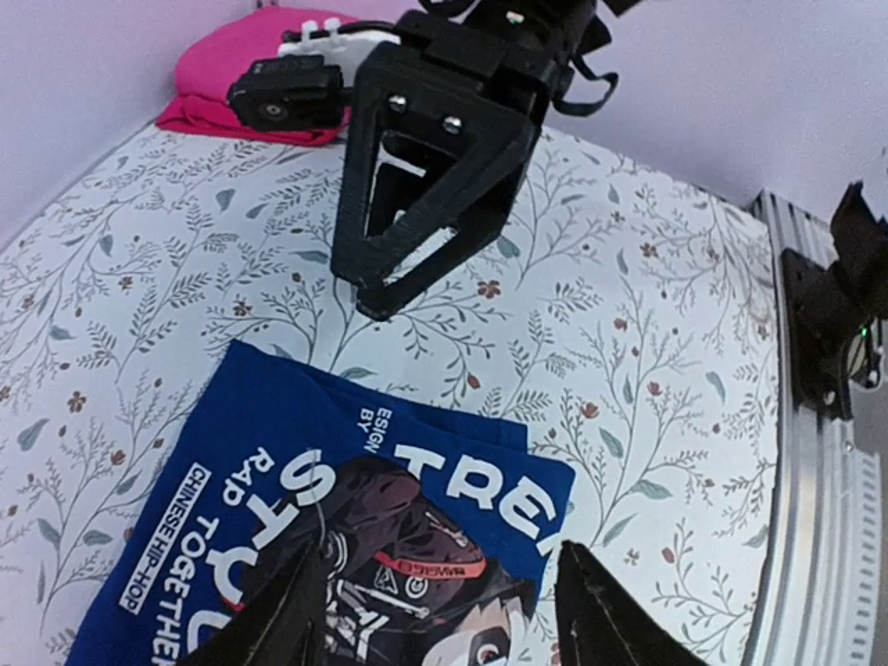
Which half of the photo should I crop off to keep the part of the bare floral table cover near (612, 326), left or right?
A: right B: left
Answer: B
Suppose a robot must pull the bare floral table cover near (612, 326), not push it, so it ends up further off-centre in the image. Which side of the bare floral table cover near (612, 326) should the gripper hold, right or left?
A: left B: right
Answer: B
